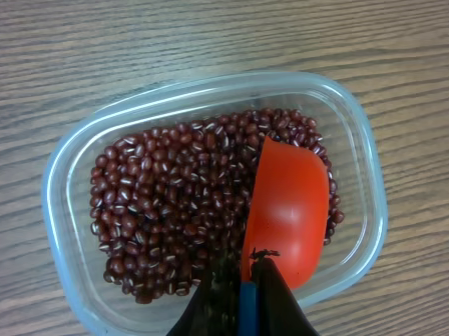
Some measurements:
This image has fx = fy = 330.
Q1. How far do I shift left or right to line up with the orange scoop in cm? Digits only. Positive means right.
A1. 1.4

Q2. how far in front of the tool tip is the orange scoop, along the approach
[cm] Digits only.
A2. 3.3

